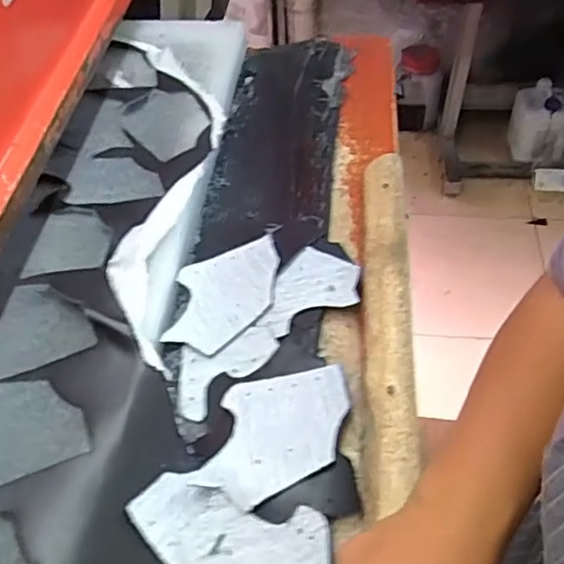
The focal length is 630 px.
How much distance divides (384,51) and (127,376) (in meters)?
0.58

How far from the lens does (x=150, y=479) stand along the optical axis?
0.48 m

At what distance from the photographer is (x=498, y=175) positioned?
2.06 m

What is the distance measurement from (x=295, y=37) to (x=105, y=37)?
58.68 inches

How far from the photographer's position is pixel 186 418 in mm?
536

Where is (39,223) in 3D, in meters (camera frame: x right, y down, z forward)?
(-0.250, -0.061, 0.652)

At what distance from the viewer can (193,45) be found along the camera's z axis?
0.85m

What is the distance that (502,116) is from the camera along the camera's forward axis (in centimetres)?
207.4

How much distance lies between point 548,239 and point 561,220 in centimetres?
8.1

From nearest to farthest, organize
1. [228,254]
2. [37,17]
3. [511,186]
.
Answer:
1. [228,254]
2. [37,17]
3. [511,186]

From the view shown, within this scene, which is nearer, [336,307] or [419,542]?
[419,542]

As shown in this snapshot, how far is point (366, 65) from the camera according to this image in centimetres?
82.9

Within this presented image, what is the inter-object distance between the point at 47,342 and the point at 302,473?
0.825 feet

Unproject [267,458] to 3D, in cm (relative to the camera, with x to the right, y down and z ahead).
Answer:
(-1.1, 13.6, 48.7)

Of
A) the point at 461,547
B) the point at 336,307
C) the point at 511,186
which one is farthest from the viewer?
the point at 511,186

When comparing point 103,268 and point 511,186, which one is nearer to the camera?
point 103,268

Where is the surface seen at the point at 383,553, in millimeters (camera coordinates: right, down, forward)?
(56, 148, 344)

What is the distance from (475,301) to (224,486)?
4.765 feet

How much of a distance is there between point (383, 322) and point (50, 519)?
29.5cm

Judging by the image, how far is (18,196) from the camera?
58.3cm

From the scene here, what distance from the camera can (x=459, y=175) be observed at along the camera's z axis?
2087mm

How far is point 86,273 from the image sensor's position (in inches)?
23.59

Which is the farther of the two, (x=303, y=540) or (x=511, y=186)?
(x=511, y=186)
